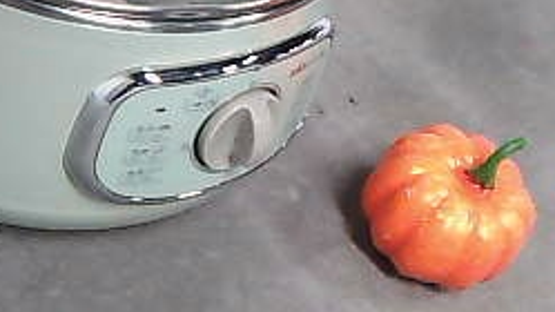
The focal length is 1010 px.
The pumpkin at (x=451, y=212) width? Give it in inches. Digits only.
3.3

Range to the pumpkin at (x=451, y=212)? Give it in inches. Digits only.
18.6

